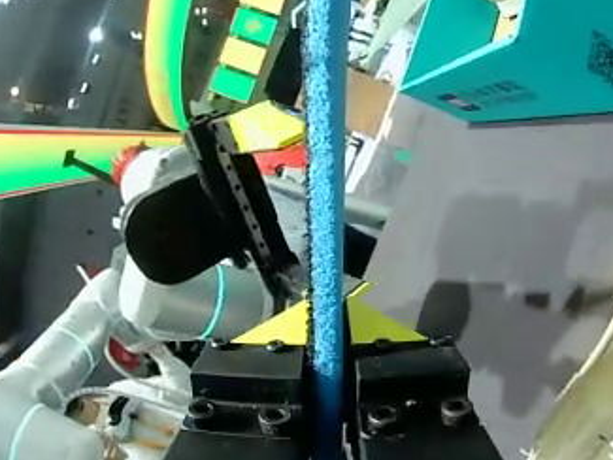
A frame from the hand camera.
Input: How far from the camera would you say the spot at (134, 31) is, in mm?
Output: That's 6343 millimetres.
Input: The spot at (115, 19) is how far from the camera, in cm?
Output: Its depth is about 579.6 centimetres.
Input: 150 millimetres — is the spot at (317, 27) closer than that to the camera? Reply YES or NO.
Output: YES
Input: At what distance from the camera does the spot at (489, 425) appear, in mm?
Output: That's 342 millimetres.
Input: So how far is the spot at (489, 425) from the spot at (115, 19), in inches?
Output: I get 297.9 inches.
